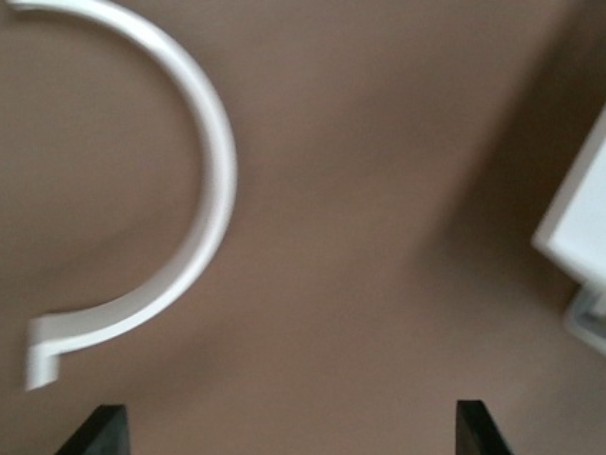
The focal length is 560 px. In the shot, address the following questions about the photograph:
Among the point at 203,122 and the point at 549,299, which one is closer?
the point at 203,122

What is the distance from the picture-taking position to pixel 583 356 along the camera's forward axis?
0.450 m

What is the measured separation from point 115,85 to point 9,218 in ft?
0.258

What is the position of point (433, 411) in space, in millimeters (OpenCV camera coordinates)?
(94, 132, 398)

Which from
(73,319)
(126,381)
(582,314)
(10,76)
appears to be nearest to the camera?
(10,76)

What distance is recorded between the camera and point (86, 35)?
0.254 m

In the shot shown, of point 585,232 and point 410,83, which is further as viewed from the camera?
point 410,83

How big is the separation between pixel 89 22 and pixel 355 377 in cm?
25.6

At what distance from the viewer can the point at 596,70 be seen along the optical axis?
380 millimetres

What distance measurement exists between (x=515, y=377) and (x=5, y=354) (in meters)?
0.345

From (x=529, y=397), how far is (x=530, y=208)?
157 millimetres

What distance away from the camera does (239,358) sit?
1.072 ft

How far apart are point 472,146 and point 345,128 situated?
94 mm

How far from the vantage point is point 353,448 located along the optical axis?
14.87 inches

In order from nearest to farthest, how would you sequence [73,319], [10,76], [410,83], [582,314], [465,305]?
1. [10,76]
2. [73,319]
3. [410,83]
4. [465,305]
5. [582,314]

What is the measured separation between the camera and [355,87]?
0.312 meters

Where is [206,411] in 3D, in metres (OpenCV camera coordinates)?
(-0.055, 0.106, 0.327)

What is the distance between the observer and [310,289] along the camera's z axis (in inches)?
13.13

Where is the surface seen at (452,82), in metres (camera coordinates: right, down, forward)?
(0.093, -0.090, 0.336)

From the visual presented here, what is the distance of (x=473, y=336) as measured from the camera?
1.298ft

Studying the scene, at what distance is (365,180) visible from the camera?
0.329 m

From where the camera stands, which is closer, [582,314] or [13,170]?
[13,170]

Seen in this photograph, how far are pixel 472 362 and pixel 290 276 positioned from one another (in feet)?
0.544
